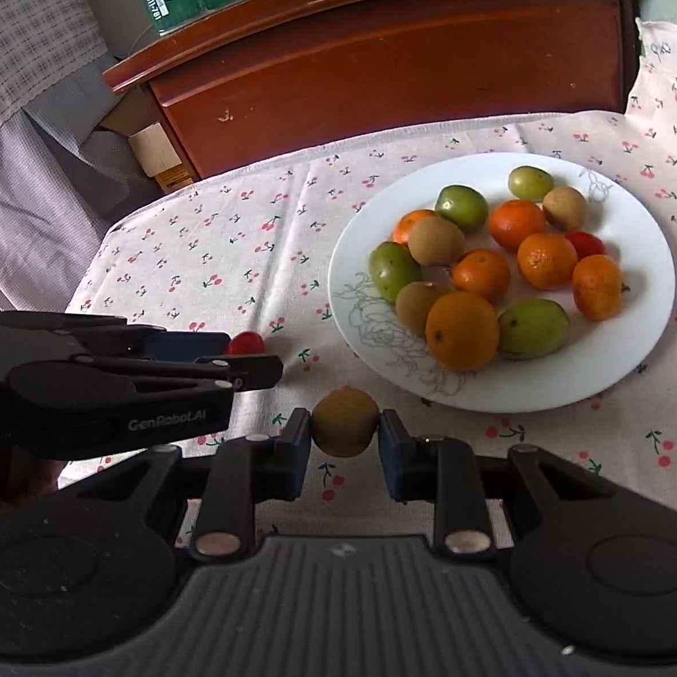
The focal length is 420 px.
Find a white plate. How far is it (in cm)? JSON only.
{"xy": [596, 356], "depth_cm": 17.1}
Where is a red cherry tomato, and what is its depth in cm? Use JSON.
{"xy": [587, 245], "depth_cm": 20.1}
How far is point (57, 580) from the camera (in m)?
0.040
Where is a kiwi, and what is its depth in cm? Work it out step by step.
Location: (434, 240)
Edge pixels: (408, 241), (464, 241)
Span in the image = 464 - 408 = 56 px
Real span ≈ 3.0 cm
Distance from the camera = focal length * real span / span in the image = 420 * 3.0 / 56 = 22.5 cm
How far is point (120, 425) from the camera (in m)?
0.122
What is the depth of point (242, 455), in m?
0.086
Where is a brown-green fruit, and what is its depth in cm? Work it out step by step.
Location: (416, 299)
Edge pixels: (404, 325), (429, 282)
Span in the image = sqrt((429 - 404)^2 + (325 - 282)^2) = 50 px
Real span ≈ 2.5 cm
Distance from the camera = focal length * real span / span in the image = 420 * 2.5 / 50 = 21.0 cm
